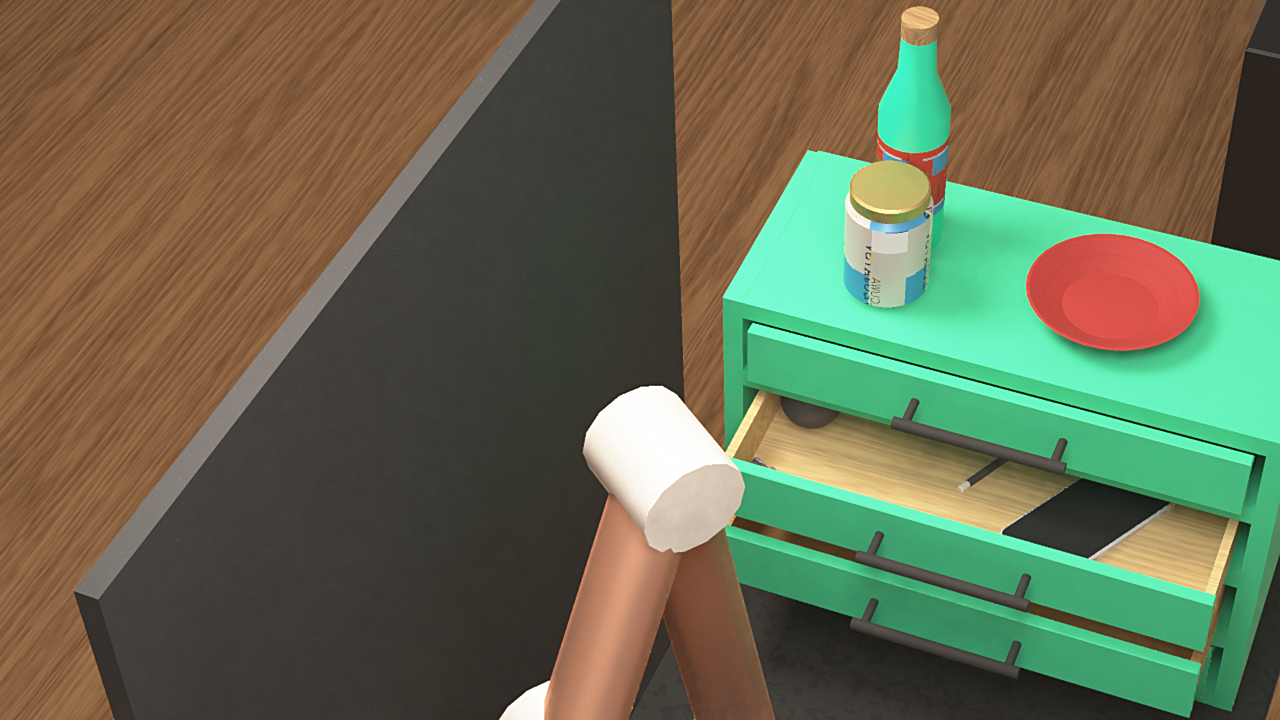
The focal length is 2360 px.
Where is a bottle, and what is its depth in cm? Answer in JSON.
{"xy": [918, 110], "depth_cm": 193.5}
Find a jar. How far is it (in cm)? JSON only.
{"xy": [888, 234], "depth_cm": 192.8}
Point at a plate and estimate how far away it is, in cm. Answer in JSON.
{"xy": [1112, 291], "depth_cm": 199.2}
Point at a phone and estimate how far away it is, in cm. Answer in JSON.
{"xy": [1087, 518], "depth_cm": 201.9}
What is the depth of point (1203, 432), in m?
1.89
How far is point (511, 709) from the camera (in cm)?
166.8
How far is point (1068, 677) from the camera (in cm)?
200.5
